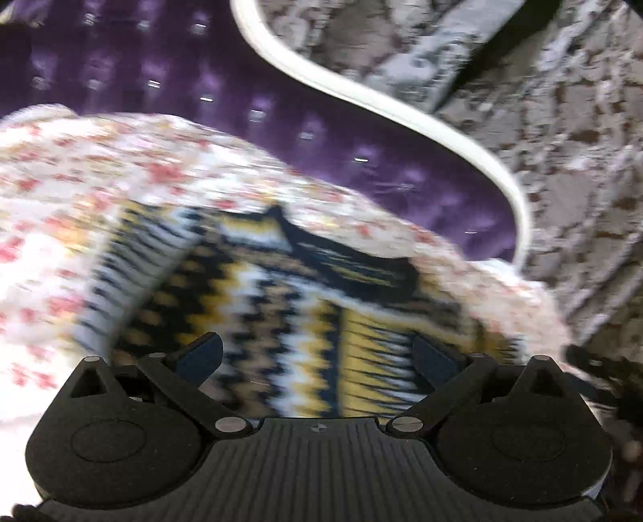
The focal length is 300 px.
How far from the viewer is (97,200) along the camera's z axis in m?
0.181

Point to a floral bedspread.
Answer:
(60, 209)

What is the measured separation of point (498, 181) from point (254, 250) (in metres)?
0.513

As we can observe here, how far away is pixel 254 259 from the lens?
0.238m

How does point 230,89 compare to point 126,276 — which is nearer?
point 126,276

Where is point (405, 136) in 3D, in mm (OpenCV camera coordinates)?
(148, -222, 456)

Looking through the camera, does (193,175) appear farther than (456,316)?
No

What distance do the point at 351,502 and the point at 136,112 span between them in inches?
20.67

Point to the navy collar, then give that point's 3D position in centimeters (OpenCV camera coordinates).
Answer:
(354,265), at (3.8, -0.3, 31.1)

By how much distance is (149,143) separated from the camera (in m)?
0.294

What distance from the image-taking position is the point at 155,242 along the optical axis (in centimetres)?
19.3

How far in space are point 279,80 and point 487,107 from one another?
33.6cm

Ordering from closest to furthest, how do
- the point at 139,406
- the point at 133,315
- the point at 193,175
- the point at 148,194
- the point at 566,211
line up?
the point at 139,406 → the point at 133,315 → the point at 148,194 → the point at 193,175 → the point at 566,211

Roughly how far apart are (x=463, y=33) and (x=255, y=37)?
0.335 m

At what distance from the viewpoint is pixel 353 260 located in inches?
12.52

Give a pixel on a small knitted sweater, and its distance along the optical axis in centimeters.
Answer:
(281, 305), 21.5 centimeters

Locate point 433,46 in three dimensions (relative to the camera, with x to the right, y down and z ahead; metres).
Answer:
(0.186, -0.354, 0.355)

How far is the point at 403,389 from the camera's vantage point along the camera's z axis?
21.0 centimetres

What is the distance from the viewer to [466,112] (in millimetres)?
415

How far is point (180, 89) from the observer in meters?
0.371
